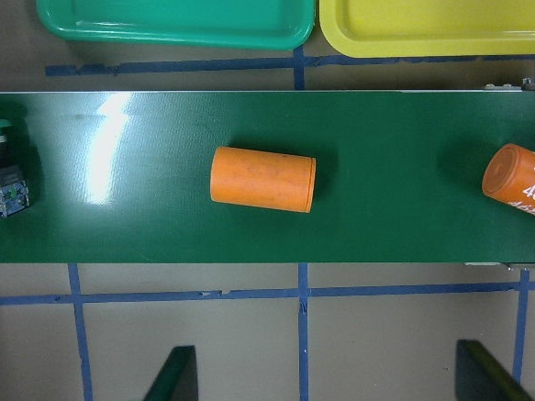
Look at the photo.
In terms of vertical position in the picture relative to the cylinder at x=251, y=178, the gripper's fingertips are further down.
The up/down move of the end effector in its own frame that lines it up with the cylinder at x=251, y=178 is 54 mm up.
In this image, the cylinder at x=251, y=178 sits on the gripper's left.
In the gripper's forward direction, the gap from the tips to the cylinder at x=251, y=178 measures 180 mm.
